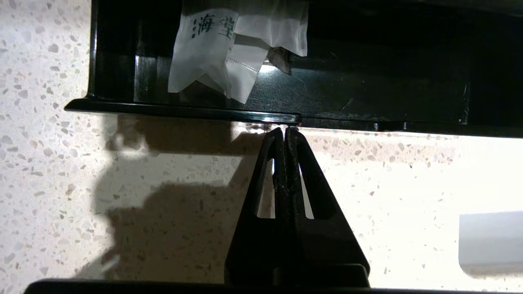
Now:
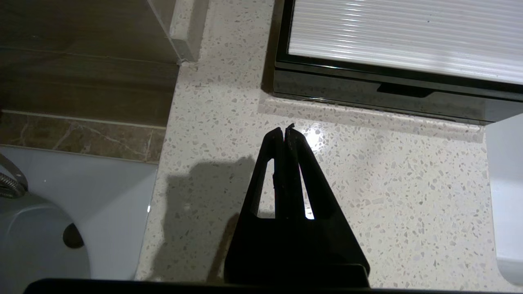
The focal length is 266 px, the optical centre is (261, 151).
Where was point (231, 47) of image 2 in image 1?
out of view
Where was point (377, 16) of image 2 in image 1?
out of view
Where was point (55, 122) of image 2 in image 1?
out of view
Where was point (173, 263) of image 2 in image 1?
out of view
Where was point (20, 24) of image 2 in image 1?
out of view
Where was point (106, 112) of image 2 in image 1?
out of view
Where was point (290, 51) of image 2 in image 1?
out of view
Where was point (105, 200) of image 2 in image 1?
out of view
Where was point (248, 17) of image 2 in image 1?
out of view
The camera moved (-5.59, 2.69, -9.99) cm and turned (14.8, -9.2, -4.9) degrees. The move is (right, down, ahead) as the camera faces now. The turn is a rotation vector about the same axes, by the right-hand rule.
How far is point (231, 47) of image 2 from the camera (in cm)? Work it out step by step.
Same point in image 1: out of view, so can't triangulate
Depth ≈ 28.4 cm
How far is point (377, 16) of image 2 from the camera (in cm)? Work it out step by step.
Same point in image 1: out of view, so can't triangulate
Depth ≈ 21.6 cm
